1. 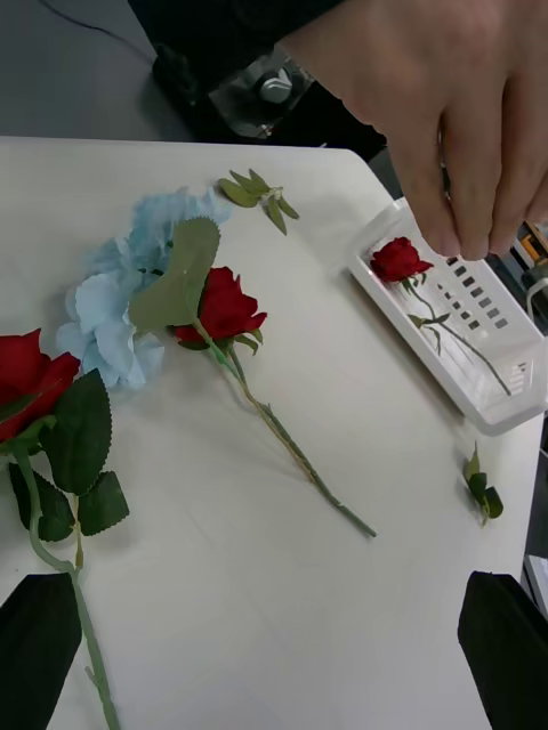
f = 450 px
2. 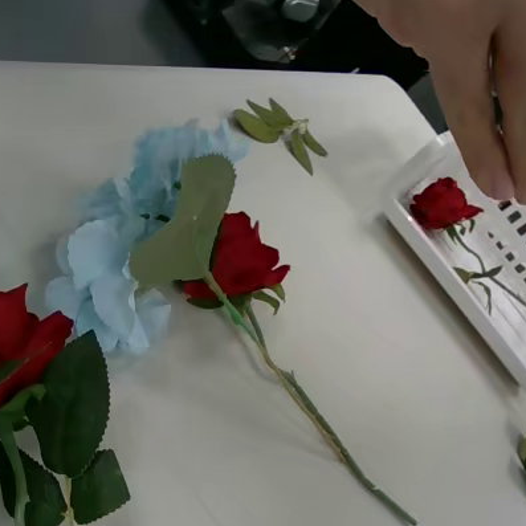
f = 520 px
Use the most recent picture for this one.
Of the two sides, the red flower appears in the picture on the right.
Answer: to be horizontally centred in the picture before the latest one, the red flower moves left.
